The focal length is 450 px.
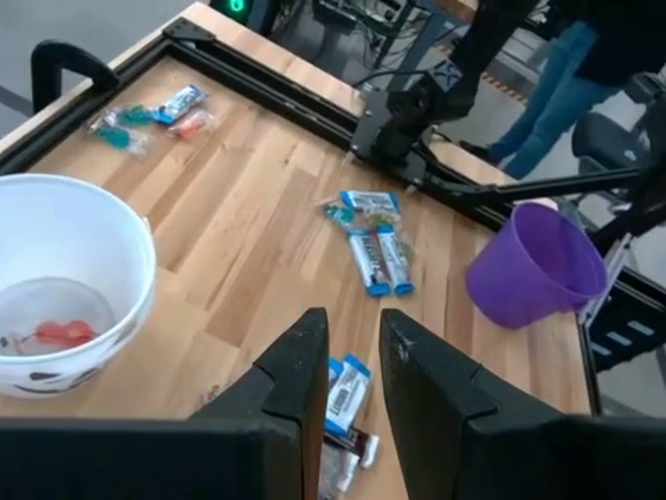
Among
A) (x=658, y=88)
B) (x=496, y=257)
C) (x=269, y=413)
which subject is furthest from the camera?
(x=496, y=257)

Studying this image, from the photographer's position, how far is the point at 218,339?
17.05 inches

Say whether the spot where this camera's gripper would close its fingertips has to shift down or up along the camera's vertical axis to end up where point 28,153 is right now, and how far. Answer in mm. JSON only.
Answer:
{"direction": "up", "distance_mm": 118}

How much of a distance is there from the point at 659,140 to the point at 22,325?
0.595 metres

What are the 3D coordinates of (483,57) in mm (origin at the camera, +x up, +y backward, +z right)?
(241, -569, 188)

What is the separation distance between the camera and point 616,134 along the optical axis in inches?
84.19

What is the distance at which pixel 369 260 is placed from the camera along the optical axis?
0.570m

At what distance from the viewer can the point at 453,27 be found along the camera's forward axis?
1.630 meters

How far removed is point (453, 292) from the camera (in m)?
0.618

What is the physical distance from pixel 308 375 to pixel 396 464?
1.365ft

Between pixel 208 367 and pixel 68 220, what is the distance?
17.6 centimetres

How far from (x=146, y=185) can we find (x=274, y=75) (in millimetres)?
309

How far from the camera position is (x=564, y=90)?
175.6 cm

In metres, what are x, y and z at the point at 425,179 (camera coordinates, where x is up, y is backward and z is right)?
(0.109, -0.708, 0.143)

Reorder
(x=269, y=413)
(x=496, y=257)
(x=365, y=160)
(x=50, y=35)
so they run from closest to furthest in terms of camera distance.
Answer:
(x=269, y=413) → (x=496, y=257) → (x=365, y=160) → (x=50, y=35)

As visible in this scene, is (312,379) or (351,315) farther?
(351,315)

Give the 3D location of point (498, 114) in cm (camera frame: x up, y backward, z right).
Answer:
(98.5, -331.1, 120.4)

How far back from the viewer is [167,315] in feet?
1.393

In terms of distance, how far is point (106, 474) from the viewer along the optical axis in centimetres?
3.4

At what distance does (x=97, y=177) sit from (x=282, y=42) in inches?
89.58

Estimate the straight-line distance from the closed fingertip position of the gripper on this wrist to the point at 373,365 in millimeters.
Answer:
399

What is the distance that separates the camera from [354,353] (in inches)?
19.35

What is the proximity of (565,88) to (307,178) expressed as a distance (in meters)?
1.549

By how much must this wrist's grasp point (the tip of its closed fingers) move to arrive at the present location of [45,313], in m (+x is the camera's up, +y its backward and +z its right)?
(-0.034, -0.264, -0.254)

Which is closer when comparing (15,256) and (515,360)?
(15,256)

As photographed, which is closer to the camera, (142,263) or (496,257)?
(142,263)

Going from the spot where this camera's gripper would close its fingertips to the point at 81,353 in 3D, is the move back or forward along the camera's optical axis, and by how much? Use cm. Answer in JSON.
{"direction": "forward", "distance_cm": 15.9}
